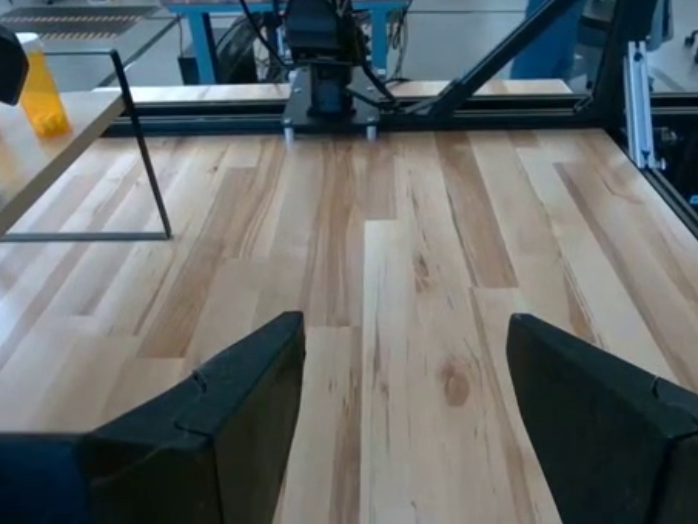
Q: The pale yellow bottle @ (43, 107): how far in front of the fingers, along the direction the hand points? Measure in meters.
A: Still 0.250 meters.
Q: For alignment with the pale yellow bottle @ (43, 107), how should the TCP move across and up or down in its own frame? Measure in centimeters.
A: You'd move 23.2 centimeters left and 3.2 centimeters up.
